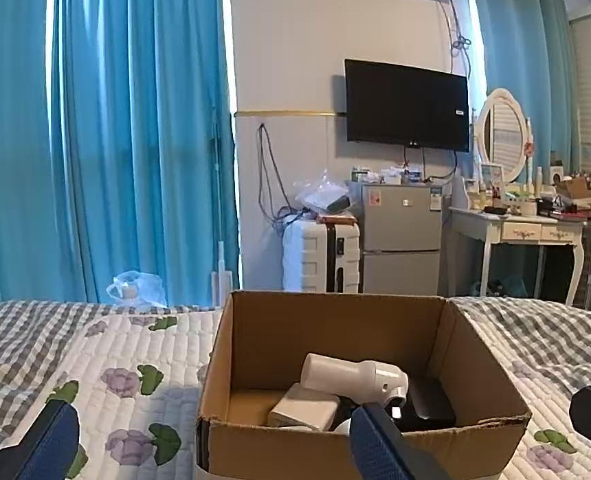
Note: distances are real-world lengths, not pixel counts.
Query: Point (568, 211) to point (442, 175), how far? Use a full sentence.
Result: A string stretched from point (568, 211) to point (442, 175) would measure 0.77 m.
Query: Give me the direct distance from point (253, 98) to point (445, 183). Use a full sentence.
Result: The straight-line distance between point (253, 98) and point (445, 183) is 1.11 m.
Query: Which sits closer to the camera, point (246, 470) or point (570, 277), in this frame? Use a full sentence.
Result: The nearer to the camera, of point (246, 470) and point (570, 277), is point (246, 470).
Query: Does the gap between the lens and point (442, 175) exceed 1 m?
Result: yes
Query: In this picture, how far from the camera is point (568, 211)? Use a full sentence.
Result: The camera is separated from point (568, 211) by 1.99 m.
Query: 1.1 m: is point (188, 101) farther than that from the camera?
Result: yes
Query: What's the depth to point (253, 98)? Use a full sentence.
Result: Looking through the camera, point (253, 98) is about 2.10 m away.
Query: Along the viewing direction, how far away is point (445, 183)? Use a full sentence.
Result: The distance between the camera and point (445, 183) comes out to 2.23 m.
